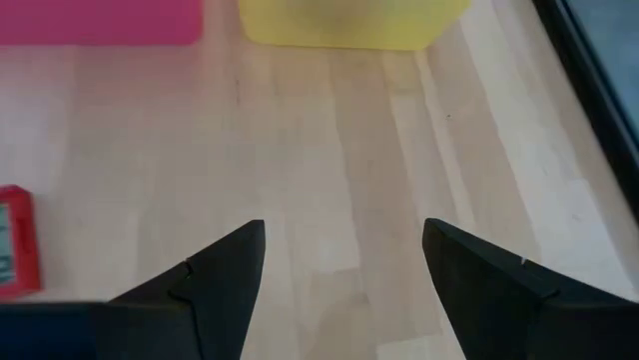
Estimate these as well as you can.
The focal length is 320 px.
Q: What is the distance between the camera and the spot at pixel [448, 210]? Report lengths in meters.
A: ~0.243 meters
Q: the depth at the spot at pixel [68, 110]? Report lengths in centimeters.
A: ~22.2 centimeters
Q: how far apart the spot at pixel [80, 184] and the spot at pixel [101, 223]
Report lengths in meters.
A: ~0.030 meters
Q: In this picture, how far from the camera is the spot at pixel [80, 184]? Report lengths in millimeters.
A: ~206 millimeters
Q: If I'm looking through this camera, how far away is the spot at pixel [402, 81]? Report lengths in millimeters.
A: ~280 millimeters
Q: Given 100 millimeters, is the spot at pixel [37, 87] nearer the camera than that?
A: no
